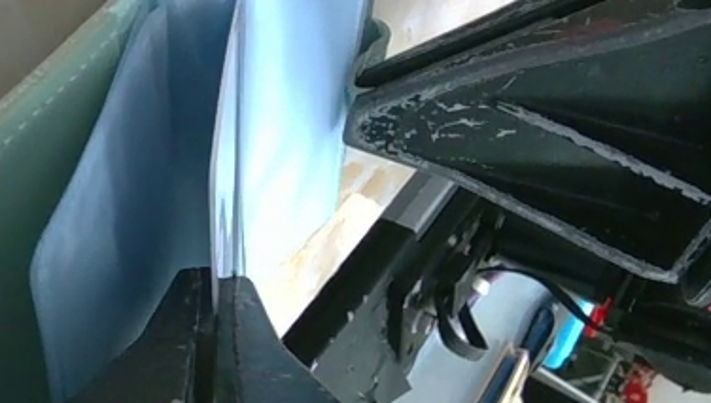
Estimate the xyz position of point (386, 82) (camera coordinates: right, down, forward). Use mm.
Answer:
(6, -29, 200)

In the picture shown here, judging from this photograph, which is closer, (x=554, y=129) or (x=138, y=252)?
(x=138, y=252)

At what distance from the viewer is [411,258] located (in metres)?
0.352

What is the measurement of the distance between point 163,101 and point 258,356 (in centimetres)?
5.4

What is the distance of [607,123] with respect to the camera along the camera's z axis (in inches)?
7.42

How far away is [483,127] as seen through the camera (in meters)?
0.195

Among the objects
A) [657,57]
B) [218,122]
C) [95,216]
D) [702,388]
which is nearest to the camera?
[95,216]

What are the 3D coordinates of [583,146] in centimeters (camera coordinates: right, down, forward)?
(4.8, -1.2, 18.8)

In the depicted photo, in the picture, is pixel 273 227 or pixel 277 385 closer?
pixel 277 385

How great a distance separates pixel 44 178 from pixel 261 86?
2.22 inches

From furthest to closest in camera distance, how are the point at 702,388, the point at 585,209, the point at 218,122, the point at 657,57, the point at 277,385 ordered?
the point at 702,388 > the point at 585,209 > the point at 657,57 > the point at 218,122 > the point at 277,385

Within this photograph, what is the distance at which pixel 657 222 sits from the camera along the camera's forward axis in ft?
0.651

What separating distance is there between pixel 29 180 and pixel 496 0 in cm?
22.9

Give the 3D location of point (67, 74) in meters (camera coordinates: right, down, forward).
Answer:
(-0.044, -0.019, 0.120)

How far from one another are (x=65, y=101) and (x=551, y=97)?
0.356 ft

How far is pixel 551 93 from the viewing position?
0.186 metres

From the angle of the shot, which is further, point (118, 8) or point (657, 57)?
point (657, 57)

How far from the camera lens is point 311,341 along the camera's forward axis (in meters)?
0.307

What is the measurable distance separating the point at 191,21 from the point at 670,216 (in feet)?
0.385

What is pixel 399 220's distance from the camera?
336 millimetres

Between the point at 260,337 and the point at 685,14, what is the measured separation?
3.99 inches

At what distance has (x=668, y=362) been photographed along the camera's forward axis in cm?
35.8

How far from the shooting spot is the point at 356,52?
0.207 meters
